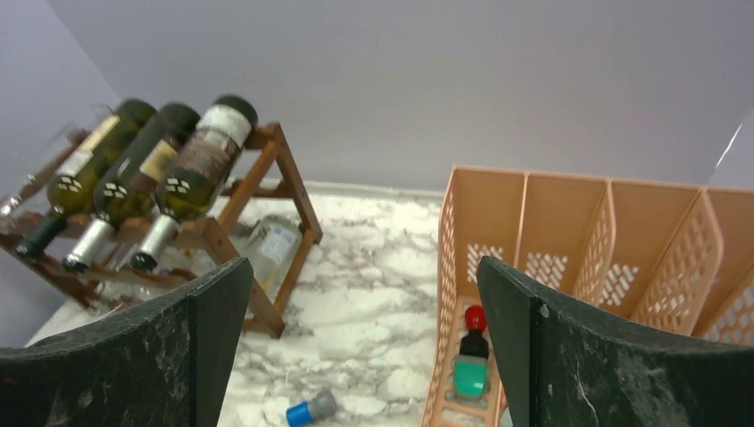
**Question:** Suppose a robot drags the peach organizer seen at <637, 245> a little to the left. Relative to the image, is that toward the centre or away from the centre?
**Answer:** toward the centre

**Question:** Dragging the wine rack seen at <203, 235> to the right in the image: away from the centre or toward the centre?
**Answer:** toward the centre

